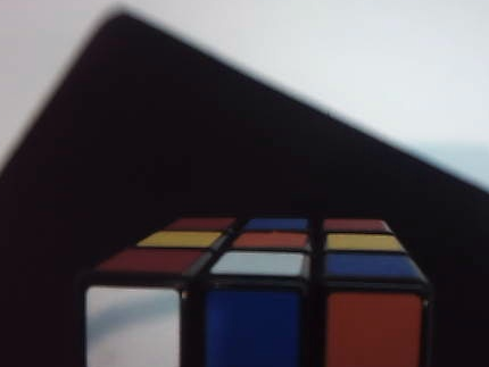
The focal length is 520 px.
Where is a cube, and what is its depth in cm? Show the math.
Position in the image: (255, 350)
Edge pixels: (206, 335), (299, 335)
Apparent size = 299 − 206 = 93 px
Physical size ≈ 1.5 cm
Depth = focal length × physical size / apparent size = 520 × 1.5 / 93 = 8.4 cm
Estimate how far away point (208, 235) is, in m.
0.114
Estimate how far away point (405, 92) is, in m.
0.290
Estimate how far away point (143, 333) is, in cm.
8.1
